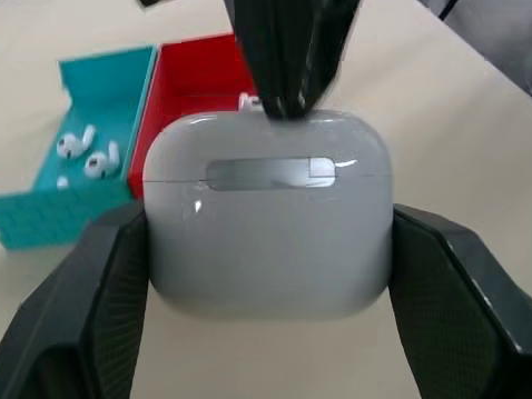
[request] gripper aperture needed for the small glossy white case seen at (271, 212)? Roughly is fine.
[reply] 5 centimeters
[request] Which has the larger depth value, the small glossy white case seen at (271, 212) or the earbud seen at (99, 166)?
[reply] the earbud
